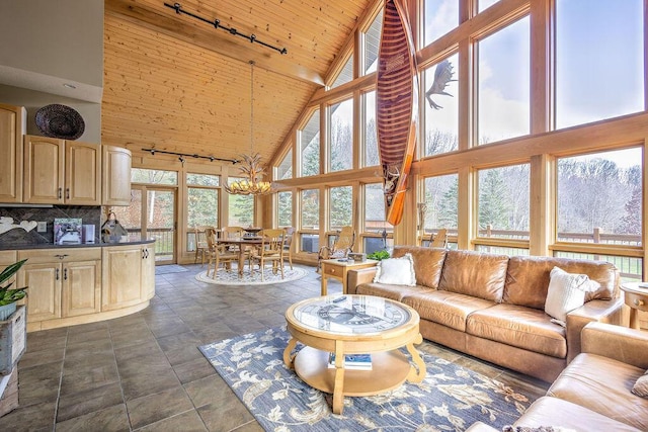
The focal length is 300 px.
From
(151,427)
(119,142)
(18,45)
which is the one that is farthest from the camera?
(119,142)

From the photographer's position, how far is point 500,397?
81.9 inches

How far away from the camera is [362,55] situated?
22.9 feet

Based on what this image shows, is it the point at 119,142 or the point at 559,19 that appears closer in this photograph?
the point at 559,19

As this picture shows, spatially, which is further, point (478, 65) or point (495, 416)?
point (478, 65)

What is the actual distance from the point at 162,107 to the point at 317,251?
4938 mm

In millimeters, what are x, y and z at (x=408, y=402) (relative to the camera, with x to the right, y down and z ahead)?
(562, 1238, 2014)

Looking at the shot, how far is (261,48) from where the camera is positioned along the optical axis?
6445 millimetres

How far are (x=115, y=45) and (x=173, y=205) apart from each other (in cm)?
383

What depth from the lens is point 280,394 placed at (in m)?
2.11

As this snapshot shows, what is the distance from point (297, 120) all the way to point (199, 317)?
20.5 ft

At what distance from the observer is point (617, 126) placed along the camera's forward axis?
3.33m

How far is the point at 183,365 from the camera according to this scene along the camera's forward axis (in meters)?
2.53

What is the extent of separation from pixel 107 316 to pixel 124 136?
4.83 metres

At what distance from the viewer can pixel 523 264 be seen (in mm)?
2926

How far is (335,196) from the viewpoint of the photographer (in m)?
7.62

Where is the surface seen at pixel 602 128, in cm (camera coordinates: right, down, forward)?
(317, -99, 344)

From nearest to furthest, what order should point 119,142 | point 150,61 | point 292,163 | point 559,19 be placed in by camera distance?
point 559,19 < point 150,61 < point 119,142 < point 292,163

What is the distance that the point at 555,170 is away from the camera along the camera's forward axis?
3957mm

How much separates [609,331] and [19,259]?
5090mm

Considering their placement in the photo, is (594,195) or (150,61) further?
(150,61)

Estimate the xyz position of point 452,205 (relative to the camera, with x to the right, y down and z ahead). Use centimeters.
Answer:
(219, -17, 518)

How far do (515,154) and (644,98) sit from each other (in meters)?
1.30
